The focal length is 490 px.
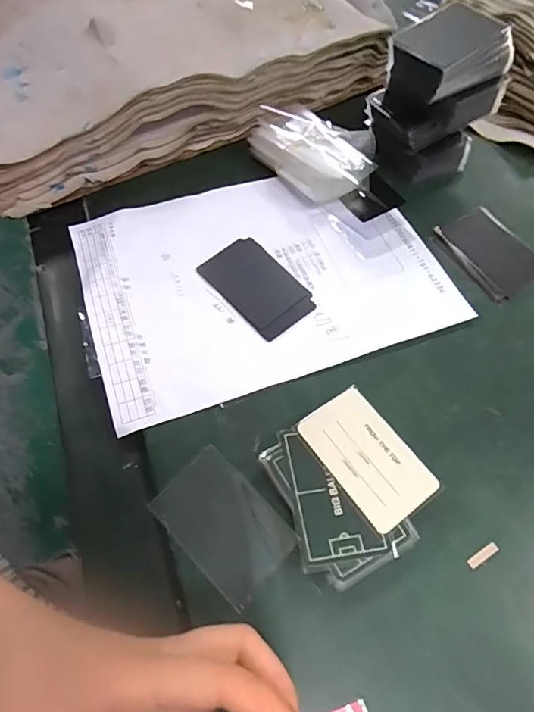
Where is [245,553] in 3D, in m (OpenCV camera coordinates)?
(-0.014, 0.123, 0.311)

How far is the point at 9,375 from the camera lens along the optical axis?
3.935 ft

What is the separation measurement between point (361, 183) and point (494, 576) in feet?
1.109

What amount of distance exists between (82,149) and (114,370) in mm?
201

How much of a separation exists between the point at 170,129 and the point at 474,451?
1.227 feet

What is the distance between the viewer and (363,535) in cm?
30.3

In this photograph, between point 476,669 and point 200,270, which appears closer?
point 476,669

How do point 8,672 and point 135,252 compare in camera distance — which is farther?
point 135,252

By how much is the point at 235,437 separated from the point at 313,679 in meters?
0.147

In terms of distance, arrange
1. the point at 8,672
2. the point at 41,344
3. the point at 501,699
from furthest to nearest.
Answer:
the point at 41,344 > the point at 501,699 > the point at 8,672

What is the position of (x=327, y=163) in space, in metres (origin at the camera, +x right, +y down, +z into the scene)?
(0.056, -0.178, 0.445)

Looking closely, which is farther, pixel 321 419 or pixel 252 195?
pixel 252 195

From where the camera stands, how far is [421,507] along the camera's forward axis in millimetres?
316

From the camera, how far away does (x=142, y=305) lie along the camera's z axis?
0.388 metres

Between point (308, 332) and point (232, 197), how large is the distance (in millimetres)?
159

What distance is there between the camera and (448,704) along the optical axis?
28.4cm

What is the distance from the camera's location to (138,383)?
361 millimetres

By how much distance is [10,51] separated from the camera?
0.424 m

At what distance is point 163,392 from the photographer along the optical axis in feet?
1.177

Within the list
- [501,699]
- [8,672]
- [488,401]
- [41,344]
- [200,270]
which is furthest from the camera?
[41,344]

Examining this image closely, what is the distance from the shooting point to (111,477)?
13.78 inches

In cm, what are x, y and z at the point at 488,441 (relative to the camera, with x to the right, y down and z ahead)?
(15.4, 5.9, 35.1)

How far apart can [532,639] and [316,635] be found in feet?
0.408
